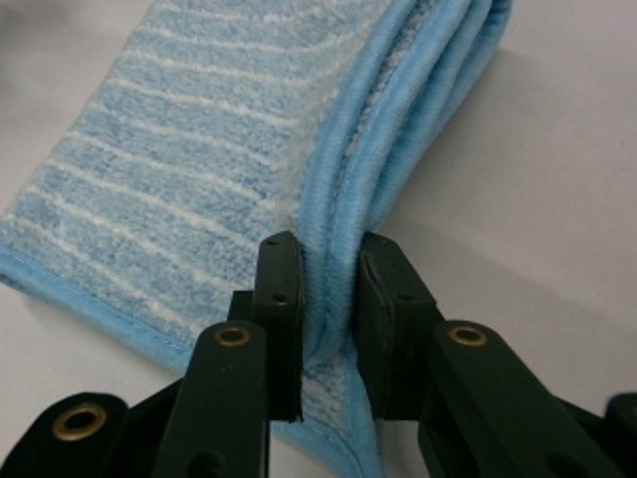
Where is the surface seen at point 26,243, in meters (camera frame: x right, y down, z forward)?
(-0.117, 0.002, 0.165)

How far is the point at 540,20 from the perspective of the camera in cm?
15.6

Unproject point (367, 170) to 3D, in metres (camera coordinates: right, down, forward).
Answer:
(0.011, -0.016, 0.099)

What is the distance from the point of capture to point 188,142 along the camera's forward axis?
167mm

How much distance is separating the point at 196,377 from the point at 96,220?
12.6 centimetres

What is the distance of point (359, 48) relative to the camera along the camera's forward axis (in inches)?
5.14

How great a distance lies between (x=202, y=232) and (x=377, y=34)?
0.265 ft

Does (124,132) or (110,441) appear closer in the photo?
(110,441)

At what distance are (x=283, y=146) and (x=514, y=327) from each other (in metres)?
0.09

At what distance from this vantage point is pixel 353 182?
100mm

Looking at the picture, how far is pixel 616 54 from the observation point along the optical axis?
5.64 inches

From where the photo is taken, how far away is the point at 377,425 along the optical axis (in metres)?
0.09

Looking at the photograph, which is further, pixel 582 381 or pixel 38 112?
pixel 38 112

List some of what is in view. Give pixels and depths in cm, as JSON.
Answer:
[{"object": "cloth", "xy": [225, 170], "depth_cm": 15.3}]

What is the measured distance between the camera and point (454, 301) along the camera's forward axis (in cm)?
12.0

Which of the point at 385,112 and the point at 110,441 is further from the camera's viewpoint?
the point at 385,112

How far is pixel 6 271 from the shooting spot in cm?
15.5

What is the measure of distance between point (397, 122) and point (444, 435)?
2.67 inches
